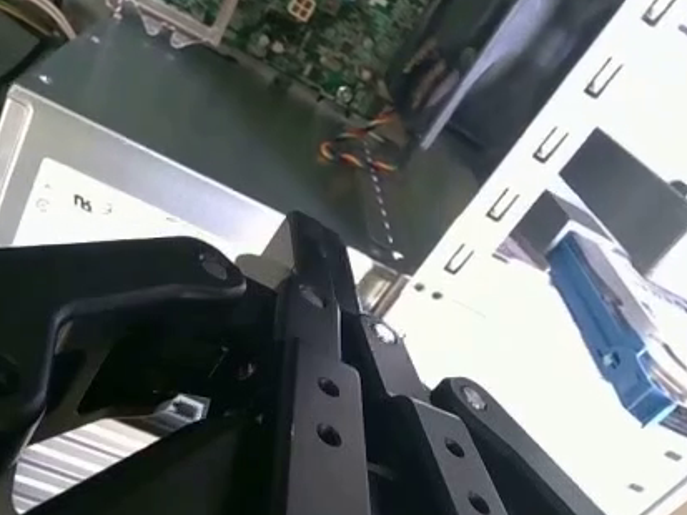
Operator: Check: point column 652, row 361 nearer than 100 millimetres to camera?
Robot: no
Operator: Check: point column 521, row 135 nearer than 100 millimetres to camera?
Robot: no
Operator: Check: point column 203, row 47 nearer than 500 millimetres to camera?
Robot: yes
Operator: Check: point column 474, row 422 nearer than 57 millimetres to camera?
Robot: no
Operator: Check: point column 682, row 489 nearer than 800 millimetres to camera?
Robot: yes
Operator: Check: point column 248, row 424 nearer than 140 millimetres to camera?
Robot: yes
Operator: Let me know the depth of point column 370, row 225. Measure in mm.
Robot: 252 millimetres
